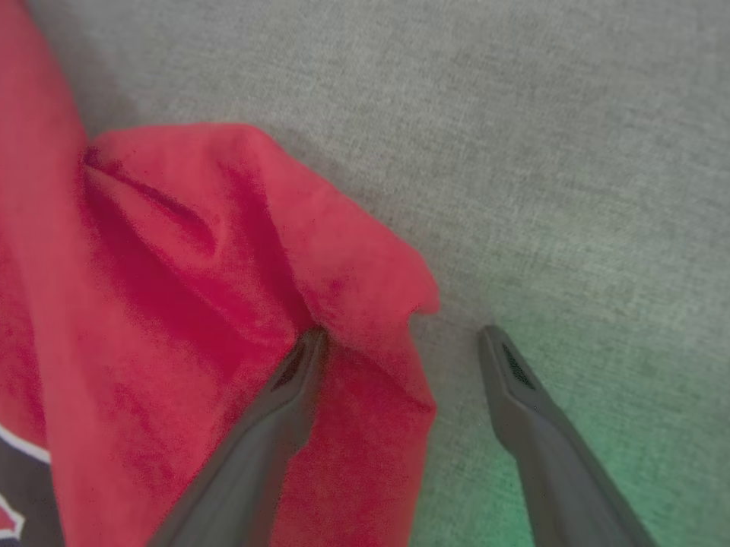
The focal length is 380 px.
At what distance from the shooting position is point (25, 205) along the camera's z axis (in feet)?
0.376

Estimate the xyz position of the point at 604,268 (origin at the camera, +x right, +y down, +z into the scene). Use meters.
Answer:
(0.065, -0.001, 0.096)

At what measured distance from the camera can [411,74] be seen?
114 millimetres

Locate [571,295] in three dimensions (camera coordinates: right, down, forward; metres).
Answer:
(0.055, 0.006, 0.097)

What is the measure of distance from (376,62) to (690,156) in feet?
0.317

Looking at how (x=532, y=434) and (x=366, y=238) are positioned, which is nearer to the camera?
(x=532, y=434)

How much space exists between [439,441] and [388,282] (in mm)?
44

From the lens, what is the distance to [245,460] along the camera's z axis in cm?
6.4

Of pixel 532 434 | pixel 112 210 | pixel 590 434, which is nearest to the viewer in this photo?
pixel 532 434

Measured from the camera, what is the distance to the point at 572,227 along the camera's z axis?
3.91 inches

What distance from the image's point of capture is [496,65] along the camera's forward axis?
0.111 m

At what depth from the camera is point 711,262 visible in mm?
93

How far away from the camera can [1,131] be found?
4.72 inches

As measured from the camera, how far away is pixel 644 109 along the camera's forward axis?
0.102 meters

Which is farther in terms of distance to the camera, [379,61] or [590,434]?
[379,61]

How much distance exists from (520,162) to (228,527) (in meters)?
0.106

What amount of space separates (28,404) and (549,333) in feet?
0.478

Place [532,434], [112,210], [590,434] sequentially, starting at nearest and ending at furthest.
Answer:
[532,434], [590,434], [112,210]

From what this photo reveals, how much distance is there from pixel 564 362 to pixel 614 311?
0.019 meters

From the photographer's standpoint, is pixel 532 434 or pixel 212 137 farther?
pixel 212 137

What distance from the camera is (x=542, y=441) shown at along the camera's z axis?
6.7 cm

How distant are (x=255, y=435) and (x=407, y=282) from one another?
0.156 ft

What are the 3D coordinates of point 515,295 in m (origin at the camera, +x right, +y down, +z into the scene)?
(0.041, 0.006, 0.099)
